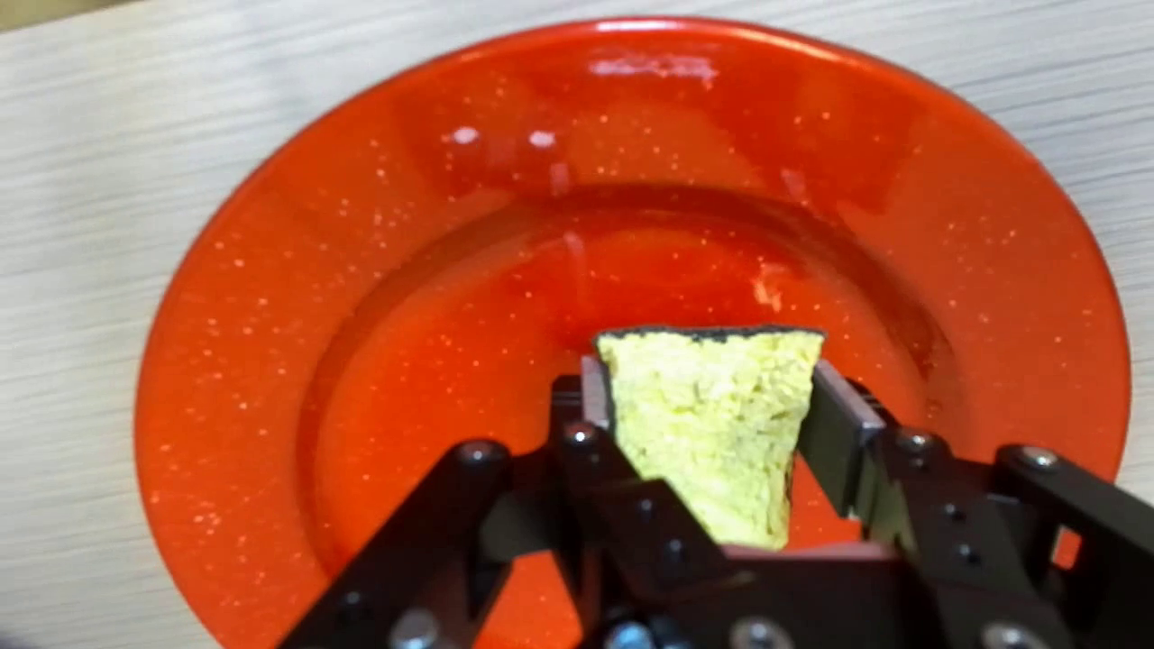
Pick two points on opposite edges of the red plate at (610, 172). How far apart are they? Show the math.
Actual span: about 22.2 cm
Edge pixels: (139, 391), (1070, 203)
Span in pixels = sqrt((1070 - 139)^2 + (391 - 203)^2) = 950 px
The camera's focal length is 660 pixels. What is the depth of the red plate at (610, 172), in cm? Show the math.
Distance = focal length * actual span / span in pixels = 660 * 22.2 / 950 = 15.4 cm
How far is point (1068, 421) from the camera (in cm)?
17.5
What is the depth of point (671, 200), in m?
0.155
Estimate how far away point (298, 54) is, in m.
0.143
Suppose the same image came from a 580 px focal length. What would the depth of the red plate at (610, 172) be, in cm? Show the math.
Distance = focal length * actual span / span in pixels = 580 * 22.2 / 950 = 13.6 cm
